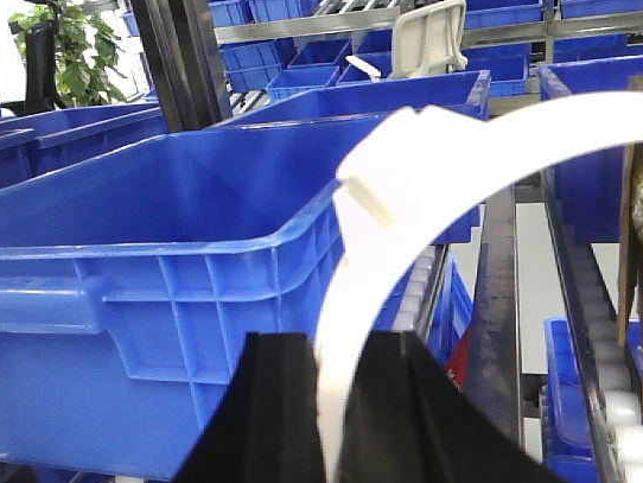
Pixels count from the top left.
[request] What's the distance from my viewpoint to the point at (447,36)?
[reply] 236.0 cm
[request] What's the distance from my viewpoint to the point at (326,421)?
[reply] 9.5 cm
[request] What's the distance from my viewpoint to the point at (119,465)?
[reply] 37.9 cm
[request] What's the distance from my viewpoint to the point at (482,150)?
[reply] 9.6 cm
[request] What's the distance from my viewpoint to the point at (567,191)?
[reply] 67.7 cm
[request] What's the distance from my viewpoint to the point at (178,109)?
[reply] 94.5 cm
